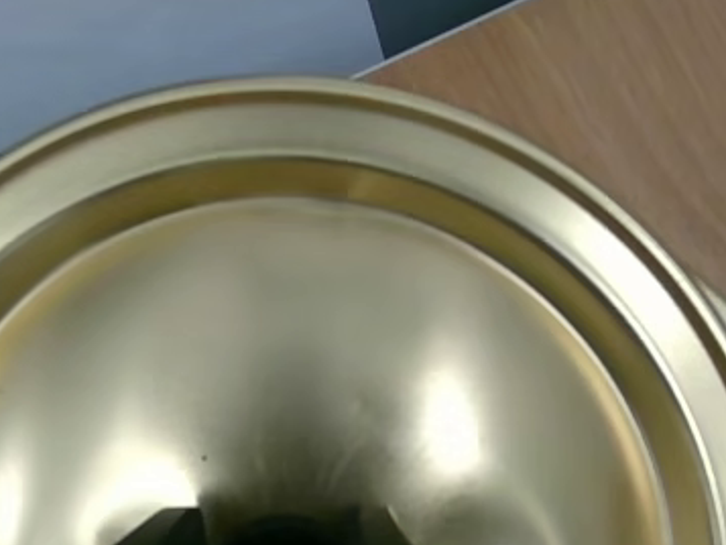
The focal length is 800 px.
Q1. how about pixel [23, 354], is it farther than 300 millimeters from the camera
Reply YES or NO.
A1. NO

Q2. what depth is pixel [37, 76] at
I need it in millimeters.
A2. 229 millimeters

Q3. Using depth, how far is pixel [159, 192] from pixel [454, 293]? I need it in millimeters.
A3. 56 millimeters

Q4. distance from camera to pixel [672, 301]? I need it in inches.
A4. 5.2 inches

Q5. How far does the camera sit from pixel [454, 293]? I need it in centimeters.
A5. 14.2 centimeters

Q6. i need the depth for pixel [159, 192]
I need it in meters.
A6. 0.143 meters

